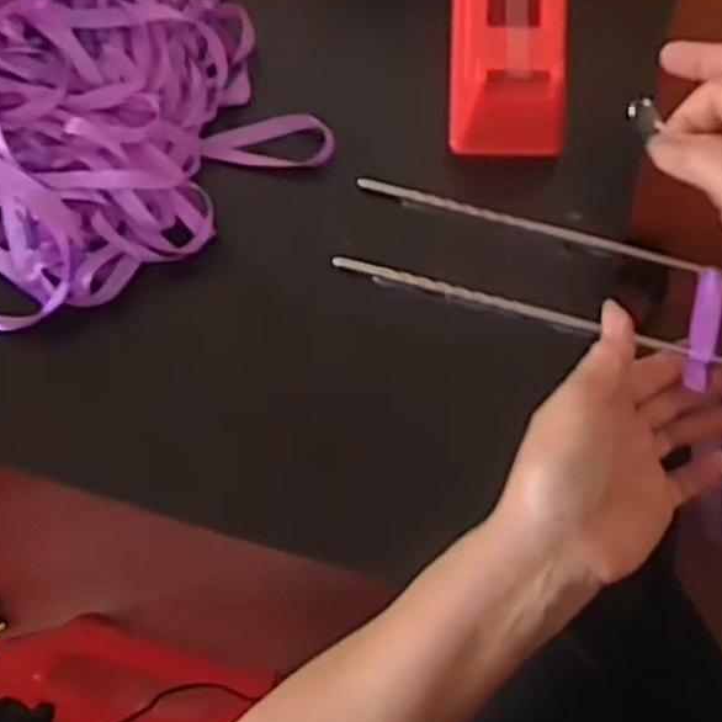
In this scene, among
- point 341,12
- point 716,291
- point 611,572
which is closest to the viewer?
point 611,572

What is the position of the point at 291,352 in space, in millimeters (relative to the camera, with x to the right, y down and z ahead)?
(-41, -5, 522)

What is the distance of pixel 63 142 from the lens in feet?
1.52

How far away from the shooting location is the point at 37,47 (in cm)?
48.1

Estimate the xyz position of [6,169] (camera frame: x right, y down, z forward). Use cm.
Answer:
(-17.9, -9.7, 45.2)

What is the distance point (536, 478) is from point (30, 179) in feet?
0.94

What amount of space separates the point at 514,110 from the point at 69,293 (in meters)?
0.25

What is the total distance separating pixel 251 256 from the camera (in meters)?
0.52

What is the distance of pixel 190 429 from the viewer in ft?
1.72

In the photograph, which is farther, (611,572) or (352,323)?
(352,323)

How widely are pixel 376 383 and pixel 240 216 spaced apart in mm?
125

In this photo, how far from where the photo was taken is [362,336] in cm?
52.1

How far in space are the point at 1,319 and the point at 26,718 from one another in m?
0.36

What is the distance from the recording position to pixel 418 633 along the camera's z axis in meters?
0.40

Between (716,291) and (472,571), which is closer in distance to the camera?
(472,571)

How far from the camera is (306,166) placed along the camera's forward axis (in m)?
0.51

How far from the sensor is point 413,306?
0.52 m

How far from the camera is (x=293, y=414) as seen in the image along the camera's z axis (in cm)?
52.2

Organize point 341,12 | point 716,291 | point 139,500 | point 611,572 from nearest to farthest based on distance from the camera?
1. point 611,572
2. point 716,291
3. point 139,500
4. point 341,12

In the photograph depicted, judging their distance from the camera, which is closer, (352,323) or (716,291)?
(716,291)

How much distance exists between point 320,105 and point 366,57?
4.7cm

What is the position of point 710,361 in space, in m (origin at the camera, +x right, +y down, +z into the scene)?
(0.178, 0.000, 0.455)

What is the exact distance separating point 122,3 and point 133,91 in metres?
0.05
